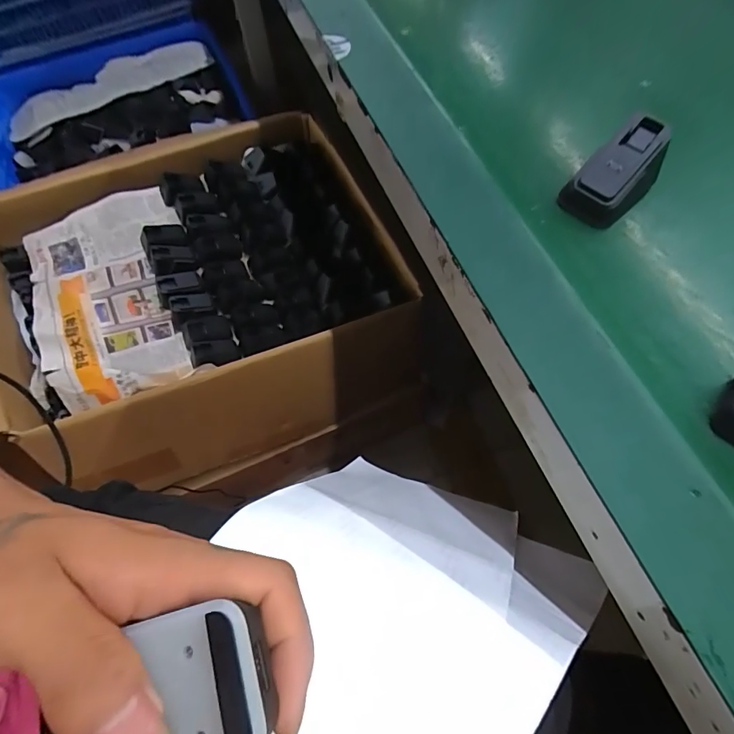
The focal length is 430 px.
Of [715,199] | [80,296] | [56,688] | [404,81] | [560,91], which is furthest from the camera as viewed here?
[560,91]

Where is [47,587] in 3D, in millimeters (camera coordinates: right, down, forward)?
(-92, 63, 123)

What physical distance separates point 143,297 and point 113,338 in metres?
0.080

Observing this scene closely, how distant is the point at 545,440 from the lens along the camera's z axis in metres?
0.258

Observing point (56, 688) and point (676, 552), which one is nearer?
point (56, 688)

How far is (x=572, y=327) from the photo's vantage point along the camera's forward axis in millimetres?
251

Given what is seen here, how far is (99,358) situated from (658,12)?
146.7 cm

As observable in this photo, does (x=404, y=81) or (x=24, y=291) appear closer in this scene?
(x=404, y=81)

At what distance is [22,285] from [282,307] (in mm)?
424

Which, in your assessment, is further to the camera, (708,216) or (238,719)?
(708,216)

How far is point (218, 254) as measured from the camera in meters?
0.670

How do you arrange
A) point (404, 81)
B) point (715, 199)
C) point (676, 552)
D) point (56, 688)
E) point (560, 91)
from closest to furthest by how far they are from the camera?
point (56, 688), point (676, 552), point (404, 81), point (715, 199), point (560, 91)

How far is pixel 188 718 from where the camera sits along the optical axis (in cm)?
12.1

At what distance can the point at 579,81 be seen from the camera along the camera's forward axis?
48.53 inches

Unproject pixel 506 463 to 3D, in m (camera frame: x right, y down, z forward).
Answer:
(0.285, 0.198, 0.876)

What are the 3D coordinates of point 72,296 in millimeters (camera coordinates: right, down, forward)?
(-444, -107, 645)

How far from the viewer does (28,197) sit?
28.49 inches

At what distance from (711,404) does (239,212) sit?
66.1 cm

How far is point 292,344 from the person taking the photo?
23.97 inches

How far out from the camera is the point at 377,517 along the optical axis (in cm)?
31.1

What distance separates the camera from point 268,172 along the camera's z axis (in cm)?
68.8

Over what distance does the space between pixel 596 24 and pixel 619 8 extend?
0.172 feet

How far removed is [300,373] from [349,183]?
12.06 inches
